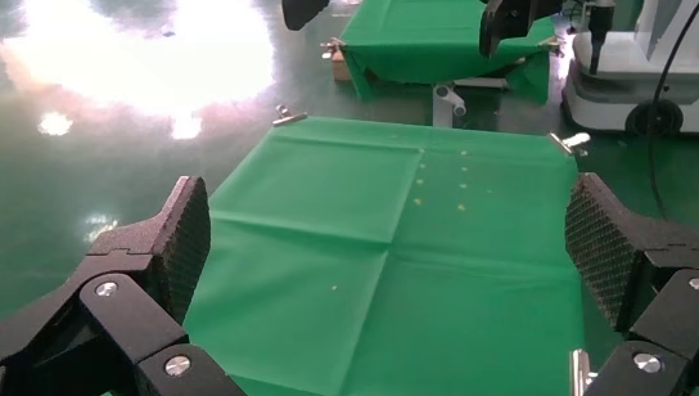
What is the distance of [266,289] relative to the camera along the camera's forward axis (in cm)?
77.5

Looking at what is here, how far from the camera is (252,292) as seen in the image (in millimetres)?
772

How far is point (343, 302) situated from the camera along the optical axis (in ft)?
2.50

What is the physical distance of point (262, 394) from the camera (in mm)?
652

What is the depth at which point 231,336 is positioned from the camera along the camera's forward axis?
71.3 centimetres

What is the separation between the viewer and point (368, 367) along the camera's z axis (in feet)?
2.24

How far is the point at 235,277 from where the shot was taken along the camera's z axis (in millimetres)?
797

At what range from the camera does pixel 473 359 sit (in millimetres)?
693

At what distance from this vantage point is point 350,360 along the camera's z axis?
2.258 feet
